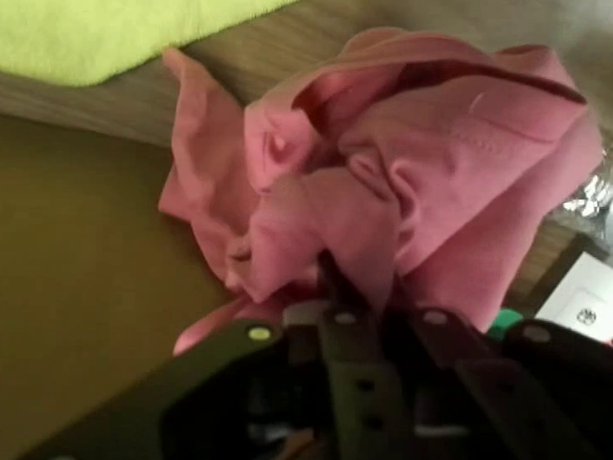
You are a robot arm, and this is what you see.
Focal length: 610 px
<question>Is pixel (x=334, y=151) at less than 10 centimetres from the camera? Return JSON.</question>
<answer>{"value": false}</answer>
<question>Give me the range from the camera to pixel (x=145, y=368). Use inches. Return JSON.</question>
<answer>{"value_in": 8.4}</answer>
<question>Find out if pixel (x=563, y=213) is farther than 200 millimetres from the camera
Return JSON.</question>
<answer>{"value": true}</answer>
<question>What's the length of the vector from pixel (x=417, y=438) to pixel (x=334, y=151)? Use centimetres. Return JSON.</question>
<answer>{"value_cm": 10.1}</answer>
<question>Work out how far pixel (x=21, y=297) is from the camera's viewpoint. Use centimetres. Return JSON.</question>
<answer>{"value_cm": 22.4}</answer>
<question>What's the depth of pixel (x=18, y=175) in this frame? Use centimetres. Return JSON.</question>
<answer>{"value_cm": 30.1}</answer>
